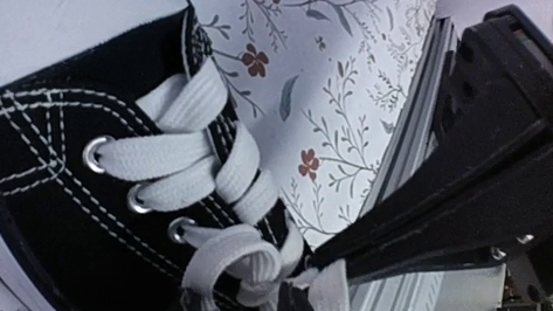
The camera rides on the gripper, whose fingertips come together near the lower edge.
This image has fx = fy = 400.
- Gripper aimed at the black sneaker at pixel x=95, y=156, within 2 cm?
- no
